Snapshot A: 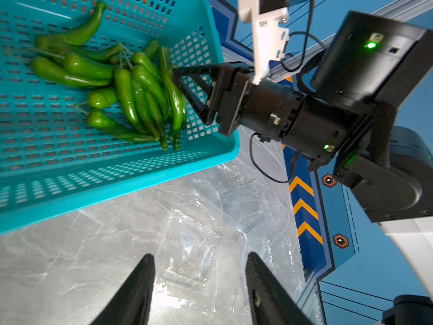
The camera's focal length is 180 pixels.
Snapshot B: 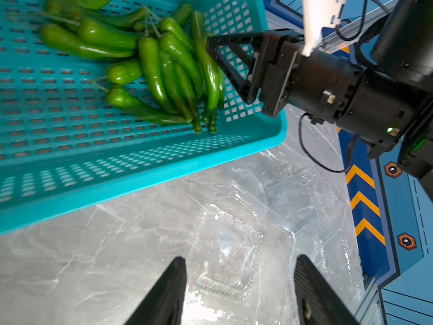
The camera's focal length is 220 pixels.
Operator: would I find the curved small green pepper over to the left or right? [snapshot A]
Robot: Left
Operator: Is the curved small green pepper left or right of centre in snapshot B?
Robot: Left
